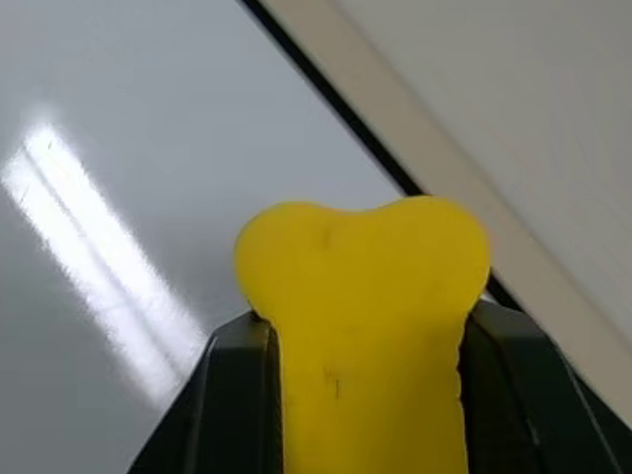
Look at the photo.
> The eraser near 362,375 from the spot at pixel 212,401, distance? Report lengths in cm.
2.3
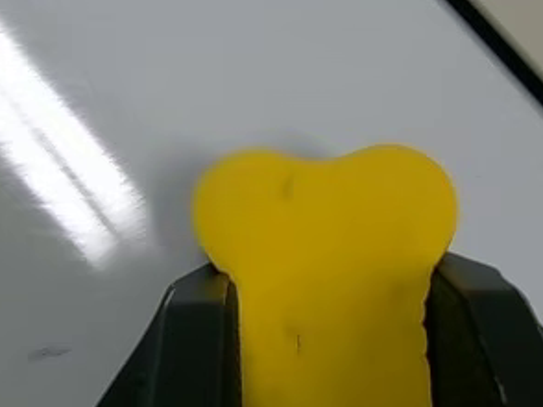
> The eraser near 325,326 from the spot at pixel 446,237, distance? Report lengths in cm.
1.9
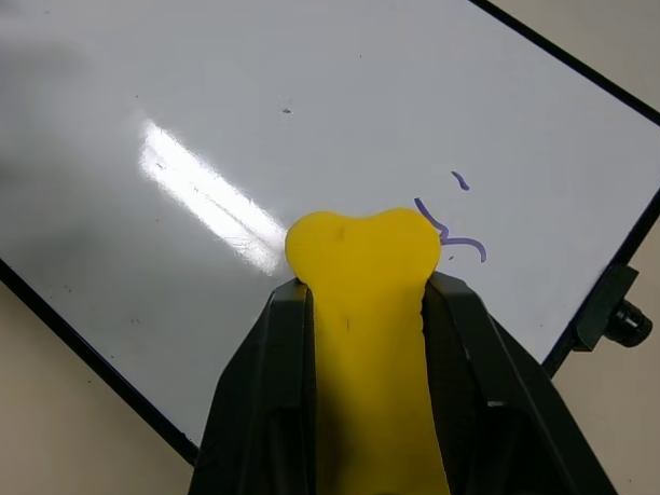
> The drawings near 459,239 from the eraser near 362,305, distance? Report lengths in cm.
4.7
